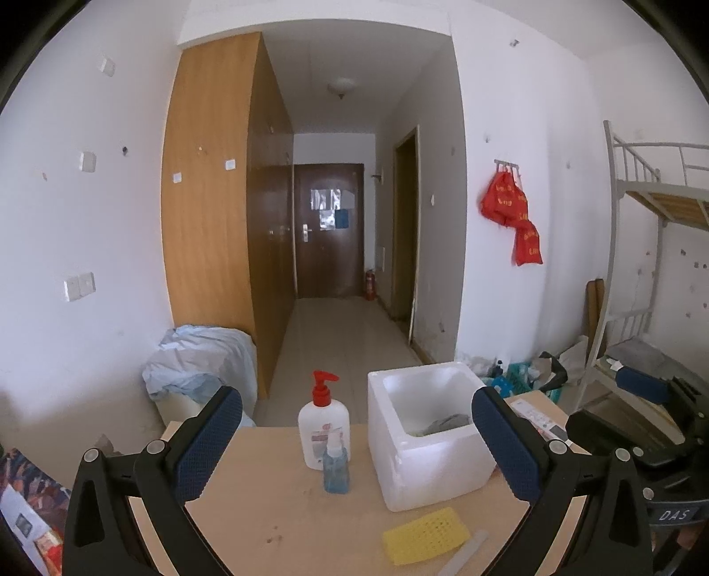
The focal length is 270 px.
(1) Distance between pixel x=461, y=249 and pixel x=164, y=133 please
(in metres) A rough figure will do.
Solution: 2.0 m.
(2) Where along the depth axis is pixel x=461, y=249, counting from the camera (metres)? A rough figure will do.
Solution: 1.5 m.
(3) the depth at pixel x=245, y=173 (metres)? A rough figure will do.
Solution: 1.3 m.
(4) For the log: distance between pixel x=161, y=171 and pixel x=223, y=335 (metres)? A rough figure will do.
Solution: 1.1 m.
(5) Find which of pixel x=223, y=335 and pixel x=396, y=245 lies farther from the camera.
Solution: Pixel x=396, y=245.
